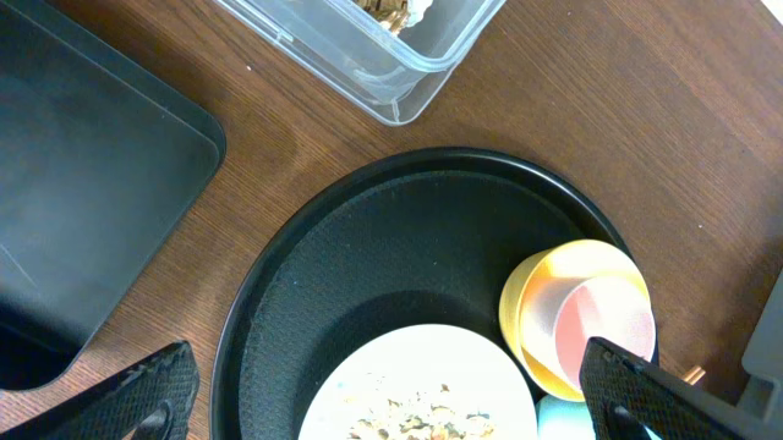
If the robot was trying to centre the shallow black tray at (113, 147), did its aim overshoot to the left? no
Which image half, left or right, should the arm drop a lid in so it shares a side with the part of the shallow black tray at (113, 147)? left
